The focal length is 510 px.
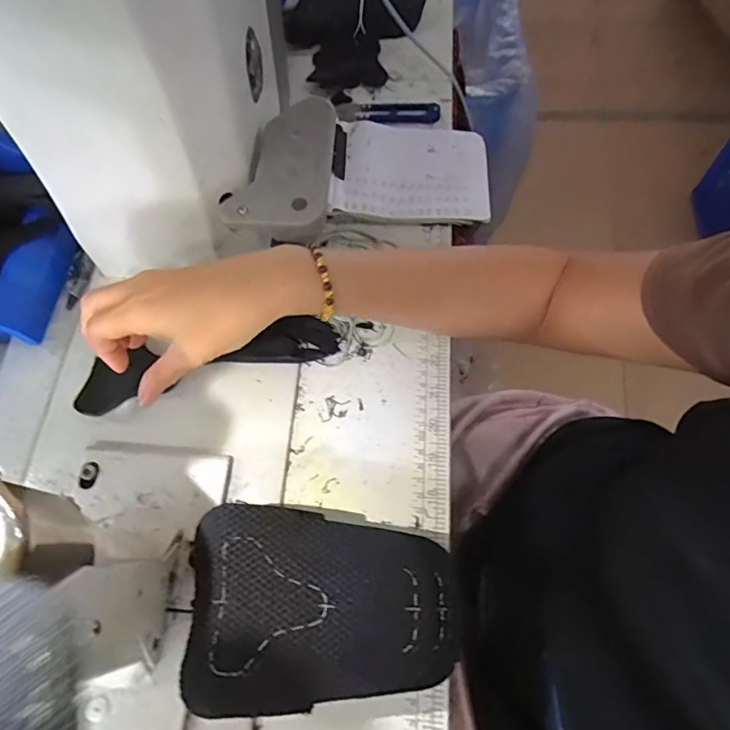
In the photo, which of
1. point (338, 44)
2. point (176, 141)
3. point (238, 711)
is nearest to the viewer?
point (238, 711)

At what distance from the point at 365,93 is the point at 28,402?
41.6 centimetres

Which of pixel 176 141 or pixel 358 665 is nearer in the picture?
pixel 358 665

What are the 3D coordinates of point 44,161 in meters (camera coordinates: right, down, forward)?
(-0.202, -0.129, 0.320)

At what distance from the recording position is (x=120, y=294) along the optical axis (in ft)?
1.030

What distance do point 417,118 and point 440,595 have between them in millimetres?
423

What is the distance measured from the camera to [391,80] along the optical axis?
1.708 ft

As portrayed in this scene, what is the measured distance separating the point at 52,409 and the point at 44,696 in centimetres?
26.2

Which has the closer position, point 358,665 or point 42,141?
point 358,665

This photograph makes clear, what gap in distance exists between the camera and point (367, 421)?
377 millimetres

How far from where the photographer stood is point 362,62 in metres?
0.527

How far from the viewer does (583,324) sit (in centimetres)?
34.2

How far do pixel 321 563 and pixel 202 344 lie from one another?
14.8cm

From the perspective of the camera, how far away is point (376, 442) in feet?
1.217

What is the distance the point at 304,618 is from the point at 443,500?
0.398 feet

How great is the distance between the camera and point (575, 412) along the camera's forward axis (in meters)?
0.543

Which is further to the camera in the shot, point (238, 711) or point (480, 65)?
point (480, 65)

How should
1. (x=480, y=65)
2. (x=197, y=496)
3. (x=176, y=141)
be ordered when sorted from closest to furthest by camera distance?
(x=176, y=141)
(x=197, y=496)
(x=480, y=65)

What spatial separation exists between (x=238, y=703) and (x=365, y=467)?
0.158m

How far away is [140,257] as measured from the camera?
0.395 m

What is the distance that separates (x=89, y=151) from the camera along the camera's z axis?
0.311m

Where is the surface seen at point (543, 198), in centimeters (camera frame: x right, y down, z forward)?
(55.3, -51.8, 157.2)

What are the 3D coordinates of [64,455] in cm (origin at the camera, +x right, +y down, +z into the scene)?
(-21.4, 6.4, 36.1)
